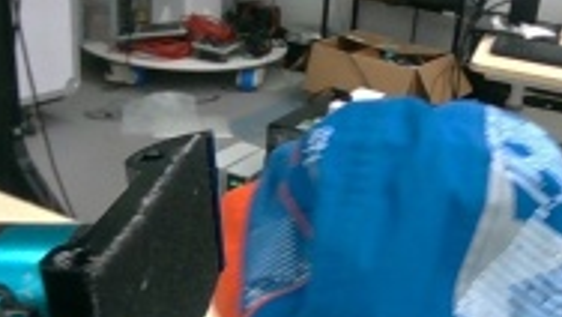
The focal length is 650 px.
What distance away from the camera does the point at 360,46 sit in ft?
9.71

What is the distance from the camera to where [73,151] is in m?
2.41

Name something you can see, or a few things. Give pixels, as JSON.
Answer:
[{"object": "cap", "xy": [431, 249]}]

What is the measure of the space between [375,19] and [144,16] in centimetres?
117.2

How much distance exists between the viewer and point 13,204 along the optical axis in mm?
711

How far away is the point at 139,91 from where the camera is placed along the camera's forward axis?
3.00 metres

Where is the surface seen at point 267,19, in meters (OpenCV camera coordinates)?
(-0.060, -0.729, 3.441)

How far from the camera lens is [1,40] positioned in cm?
149.3

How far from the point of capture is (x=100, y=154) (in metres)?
2.41

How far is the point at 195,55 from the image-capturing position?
304.2 centimetres

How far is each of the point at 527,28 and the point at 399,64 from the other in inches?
43.37

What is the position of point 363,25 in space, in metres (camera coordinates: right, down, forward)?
(0.452, -0.723, 3.497)

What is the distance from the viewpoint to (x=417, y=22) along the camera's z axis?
331.5cm
